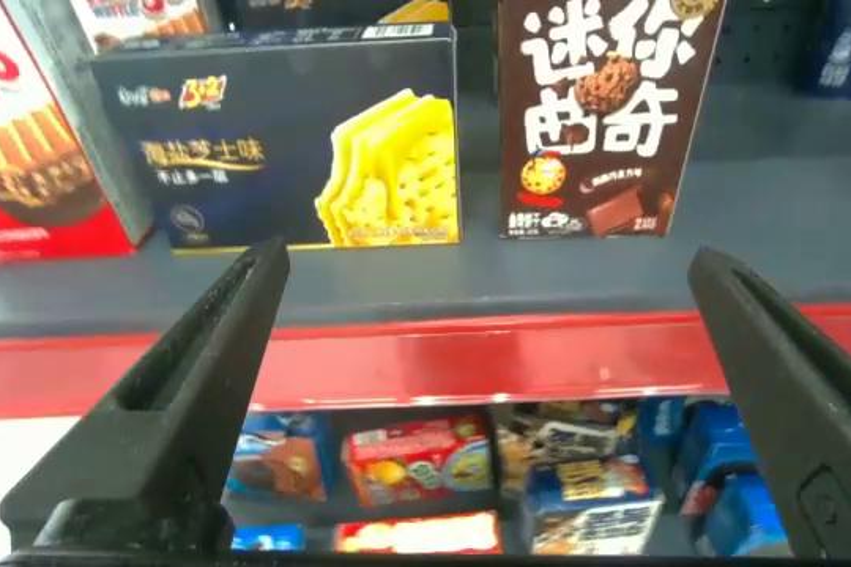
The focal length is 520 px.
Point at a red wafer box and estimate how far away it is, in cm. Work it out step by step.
Position in the image: (459, 534)
Opposite edges: (336, 532), (498, 532)
Size in the image = 498 − 336 = 162 px
Actual size ≈ 14.5 cm
Depth = focal length × actual size ÷ size in the image = 520 × 14.5 ÷ 162 = 46.5 cm
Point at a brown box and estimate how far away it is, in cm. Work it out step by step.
Position in the image: (602, 57)
Opposite edges: (501, 118), (695, 118)
Size in the image = 695 − 501 = 194 px
Actual size ≈ 8.9 cm
Depth = focal length × actual size ÷ size in the image = 520 × 8.9 ÷ 194 = 23.9 cm
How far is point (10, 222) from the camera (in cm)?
27.0
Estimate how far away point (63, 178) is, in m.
0.257
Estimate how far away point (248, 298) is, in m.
0.100
